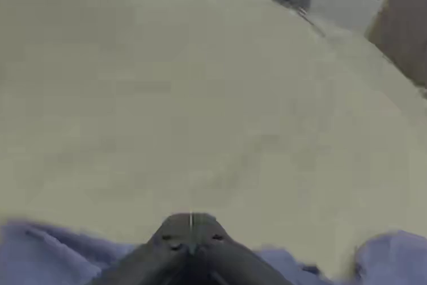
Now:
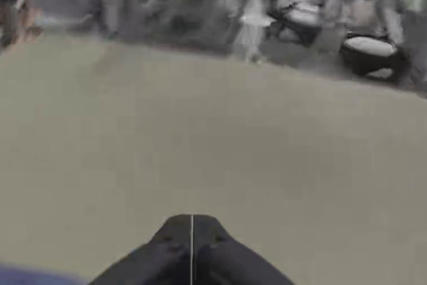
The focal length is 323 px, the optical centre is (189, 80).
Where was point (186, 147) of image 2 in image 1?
out of view
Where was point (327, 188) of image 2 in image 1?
[77, 24]
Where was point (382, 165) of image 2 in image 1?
[169, 23]
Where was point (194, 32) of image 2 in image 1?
out of view
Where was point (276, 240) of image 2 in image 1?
out of view
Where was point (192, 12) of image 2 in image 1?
out of view
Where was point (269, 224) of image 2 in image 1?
out of view
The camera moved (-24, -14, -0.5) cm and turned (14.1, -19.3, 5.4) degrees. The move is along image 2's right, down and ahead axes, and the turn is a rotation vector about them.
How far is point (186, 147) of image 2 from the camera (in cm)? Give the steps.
In image 1: out of view, so can't triangulate
Estimated depth ≈ 57.6 cm
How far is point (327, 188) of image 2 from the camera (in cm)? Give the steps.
In image 1: (77, 24)
Lens distortion: too large to triangulate
Estimated depth ≈ 49.9 cm
